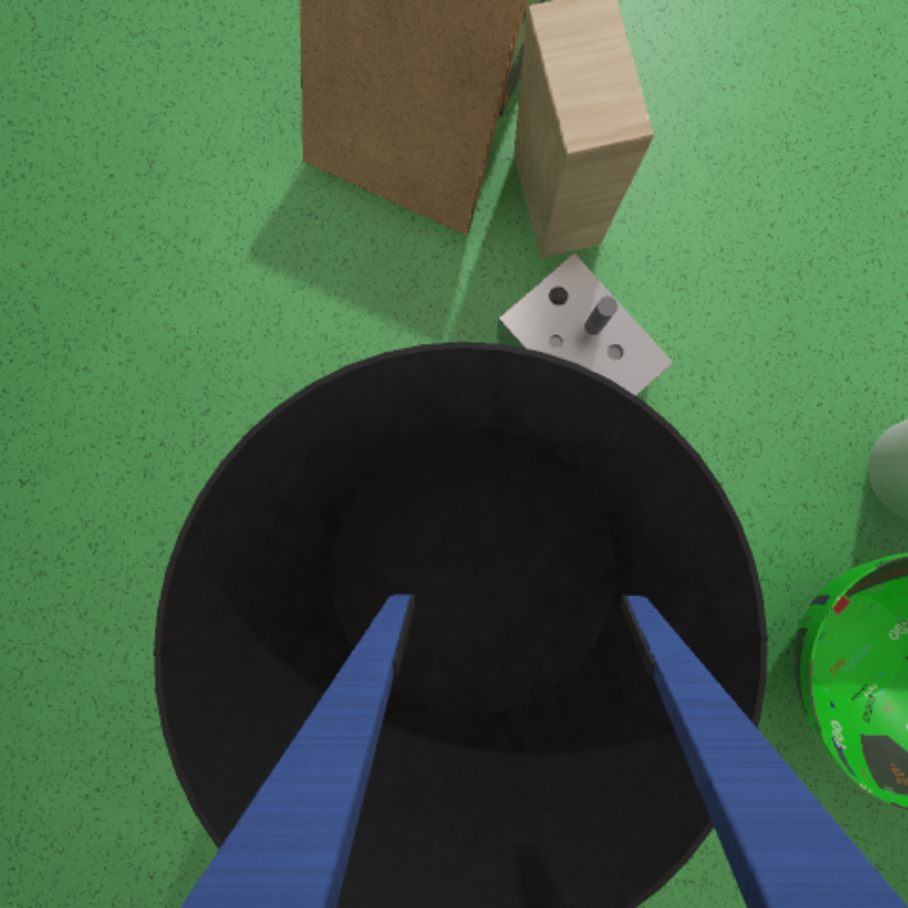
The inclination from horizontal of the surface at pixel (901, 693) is 46°.
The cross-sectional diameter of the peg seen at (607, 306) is 0.011 meters.
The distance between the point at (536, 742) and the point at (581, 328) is 0.253 meters.
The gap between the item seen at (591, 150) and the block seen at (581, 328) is 0.019 meters.
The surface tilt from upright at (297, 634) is 5°.
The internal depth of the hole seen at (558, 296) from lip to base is 0.023 meters.
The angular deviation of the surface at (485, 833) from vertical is 5°.
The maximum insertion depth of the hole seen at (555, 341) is 0.005 meters.
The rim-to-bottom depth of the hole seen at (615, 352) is 0.007 meters.
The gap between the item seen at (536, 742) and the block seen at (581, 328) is 0.017 meters.
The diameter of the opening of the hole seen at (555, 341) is 0.009 meters.
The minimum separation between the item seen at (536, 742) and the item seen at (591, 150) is 0.116 meters.
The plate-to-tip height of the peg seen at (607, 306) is 0.037 meters.
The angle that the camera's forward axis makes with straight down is 5°.
